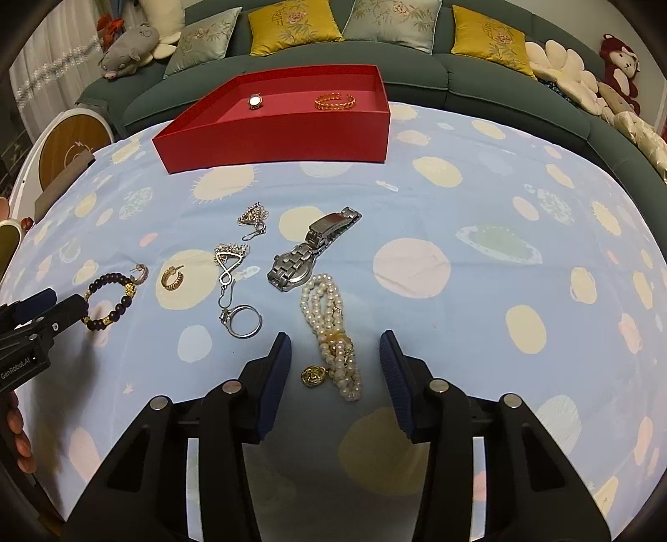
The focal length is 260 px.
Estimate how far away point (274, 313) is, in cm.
13.9
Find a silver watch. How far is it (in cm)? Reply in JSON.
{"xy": [290, 272], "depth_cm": 14.9}
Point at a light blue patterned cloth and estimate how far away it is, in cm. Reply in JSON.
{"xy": [508, 264], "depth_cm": 14.8}
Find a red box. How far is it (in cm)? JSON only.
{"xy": [219, 130], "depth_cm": 19.2}
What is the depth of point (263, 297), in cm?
14.5
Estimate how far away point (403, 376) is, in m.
0.085
